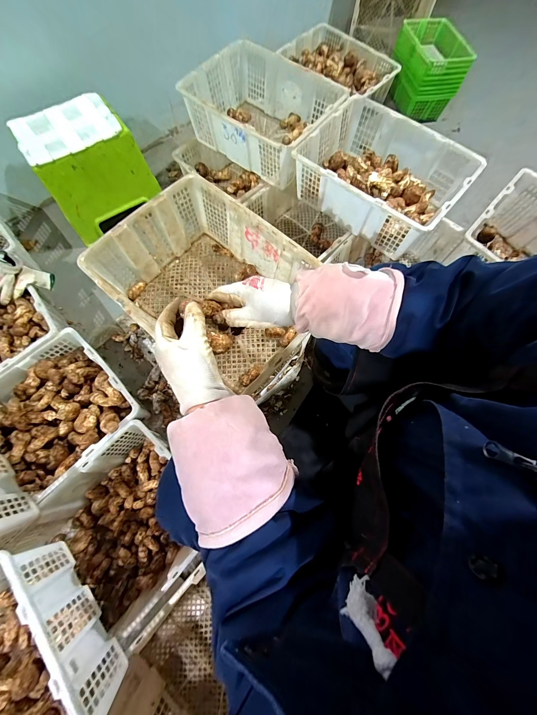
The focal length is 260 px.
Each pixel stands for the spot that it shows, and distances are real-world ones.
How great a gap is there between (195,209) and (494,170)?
4.164ft

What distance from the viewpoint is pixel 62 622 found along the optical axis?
1.543 feet

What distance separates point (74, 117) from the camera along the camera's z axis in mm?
860

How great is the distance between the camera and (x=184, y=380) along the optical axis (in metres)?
0.290

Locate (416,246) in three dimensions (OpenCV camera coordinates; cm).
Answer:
(58.8, -44.1, 101.4)

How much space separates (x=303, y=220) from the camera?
113.1cm

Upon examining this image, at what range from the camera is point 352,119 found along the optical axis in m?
0.894

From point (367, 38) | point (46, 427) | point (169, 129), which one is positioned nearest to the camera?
point (46, 427)

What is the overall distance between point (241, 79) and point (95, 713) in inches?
71.94

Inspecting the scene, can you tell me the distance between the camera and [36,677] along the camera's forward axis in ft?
1.599

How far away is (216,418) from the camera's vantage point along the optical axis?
10.45 inches

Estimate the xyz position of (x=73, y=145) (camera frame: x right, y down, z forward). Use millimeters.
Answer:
(-625, -678, 817)

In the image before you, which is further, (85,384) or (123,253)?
(85,384)

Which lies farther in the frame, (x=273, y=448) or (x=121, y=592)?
(x=121, y=592)

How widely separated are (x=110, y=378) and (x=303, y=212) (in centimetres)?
100.0

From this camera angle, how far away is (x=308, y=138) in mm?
797

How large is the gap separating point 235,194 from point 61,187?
59.8cm

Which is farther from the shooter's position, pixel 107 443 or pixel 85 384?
pixel 85 384

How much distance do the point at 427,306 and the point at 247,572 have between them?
1.100 feet

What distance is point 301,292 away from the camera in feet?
1.086

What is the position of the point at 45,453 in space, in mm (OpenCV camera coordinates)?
(-591, 256, 677)

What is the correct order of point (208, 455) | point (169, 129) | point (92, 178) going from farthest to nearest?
point (169, 129) → point (92, 178) → point (208, 455)

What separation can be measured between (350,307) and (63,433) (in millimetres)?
788
